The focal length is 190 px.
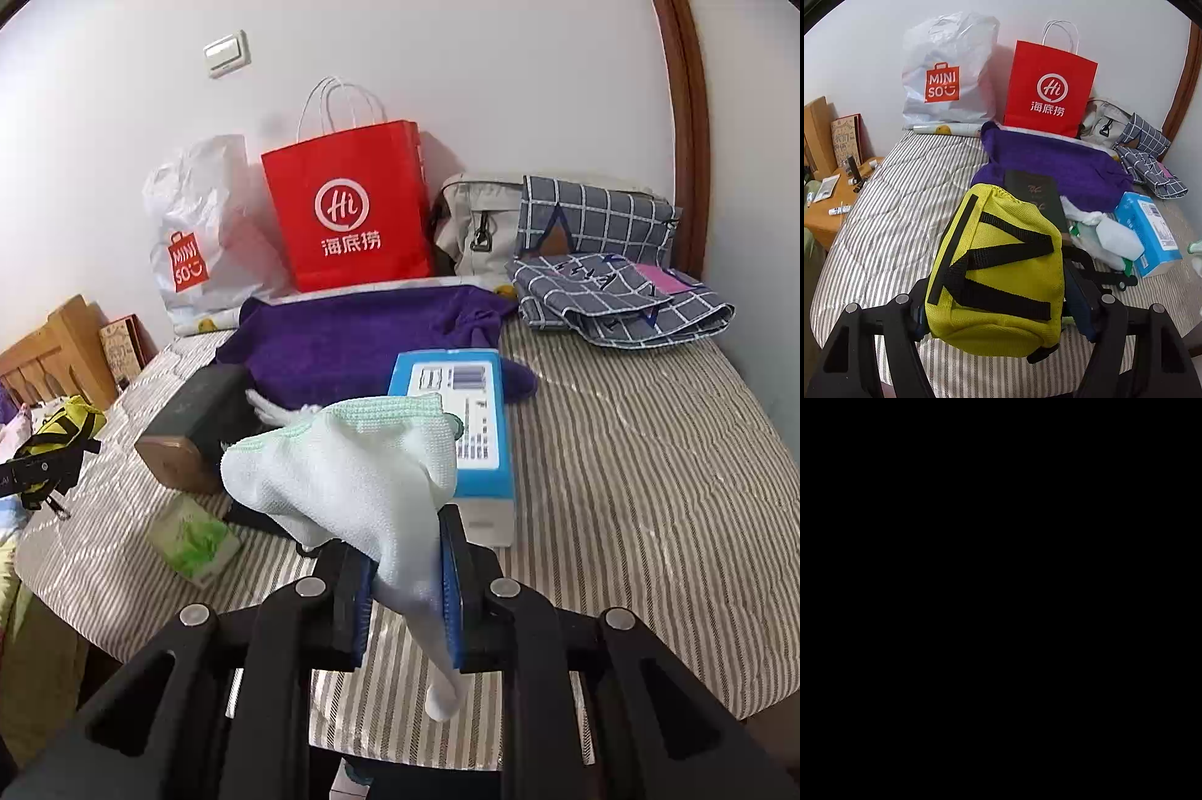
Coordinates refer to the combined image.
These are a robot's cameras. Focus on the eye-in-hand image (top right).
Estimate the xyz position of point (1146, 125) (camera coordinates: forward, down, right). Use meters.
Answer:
(0.447, -0.251, 0.464)

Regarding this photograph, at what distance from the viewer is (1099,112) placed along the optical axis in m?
0.489

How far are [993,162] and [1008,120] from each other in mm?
235

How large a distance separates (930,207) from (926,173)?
97 mm

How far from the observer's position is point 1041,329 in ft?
0.239

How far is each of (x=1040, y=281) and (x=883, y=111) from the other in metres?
0.748

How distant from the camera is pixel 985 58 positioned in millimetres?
354

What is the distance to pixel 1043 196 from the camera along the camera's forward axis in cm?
24.6

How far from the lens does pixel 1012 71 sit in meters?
0.412

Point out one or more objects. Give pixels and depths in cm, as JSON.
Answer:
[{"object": "striped bed", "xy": [901, 195], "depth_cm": 29.7}, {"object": "yellow pouch", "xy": [995, 276], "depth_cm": 8.6}]

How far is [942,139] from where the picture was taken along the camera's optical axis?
44.6 centimetres

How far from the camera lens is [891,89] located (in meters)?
0.492

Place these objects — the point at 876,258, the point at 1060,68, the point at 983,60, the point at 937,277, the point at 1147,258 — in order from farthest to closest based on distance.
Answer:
the point at 1060,68 → the point at 983,60 → the point at 1147,258 → the point at 876,258 → the point at 937,277

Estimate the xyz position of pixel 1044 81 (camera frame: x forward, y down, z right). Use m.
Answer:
(0.424, -0.315, 0.108)

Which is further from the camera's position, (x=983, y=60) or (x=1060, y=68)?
(x=1060, y=68)

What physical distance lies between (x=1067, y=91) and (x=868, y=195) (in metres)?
0.534

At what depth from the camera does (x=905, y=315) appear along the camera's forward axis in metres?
0.062

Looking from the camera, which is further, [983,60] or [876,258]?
[983,60]
